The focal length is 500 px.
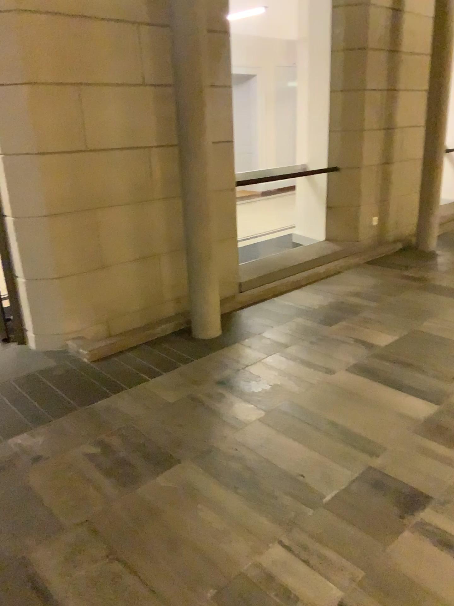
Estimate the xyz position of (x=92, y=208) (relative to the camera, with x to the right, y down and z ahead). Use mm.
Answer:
(-911, -599, 3412)

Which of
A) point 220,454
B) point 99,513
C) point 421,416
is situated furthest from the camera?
point 421,416

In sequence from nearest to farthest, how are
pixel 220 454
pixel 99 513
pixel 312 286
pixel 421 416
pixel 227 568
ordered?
1. pixel 227 568
2. pixel 99 513
3. pixel 220 454
4. pixel 421 416
5. pixel 312 286

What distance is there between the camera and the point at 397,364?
3105 millimetres

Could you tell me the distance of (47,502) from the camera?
2.05 m

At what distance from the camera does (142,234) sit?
3.73m

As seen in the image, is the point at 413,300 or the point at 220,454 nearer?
the point at 220,454

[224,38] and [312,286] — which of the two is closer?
[224,38]

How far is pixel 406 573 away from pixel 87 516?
3.90 ft

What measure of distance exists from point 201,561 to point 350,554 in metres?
0.52

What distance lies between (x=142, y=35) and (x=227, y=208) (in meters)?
1.36

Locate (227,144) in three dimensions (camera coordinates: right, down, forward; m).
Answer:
(0.01, -1.25, 4.12)

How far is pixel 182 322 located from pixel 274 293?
38.0 inches

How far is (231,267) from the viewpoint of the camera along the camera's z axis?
13.8 feet

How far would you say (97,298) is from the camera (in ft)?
11.8

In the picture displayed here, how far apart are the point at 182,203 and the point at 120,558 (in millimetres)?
2498

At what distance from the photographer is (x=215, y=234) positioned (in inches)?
143

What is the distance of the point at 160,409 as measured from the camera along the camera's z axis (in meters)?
2.70

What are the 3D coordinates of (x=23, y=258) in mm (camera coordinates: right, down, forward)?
(-1340, -253, 3318)

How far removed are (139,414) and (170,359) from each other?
66cm

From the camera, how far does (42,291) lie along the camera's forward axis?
11.1 feet

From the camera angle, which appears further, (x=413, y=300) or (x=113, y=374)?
(x=413, y=300)

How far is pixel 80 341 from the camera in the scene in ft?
11.5
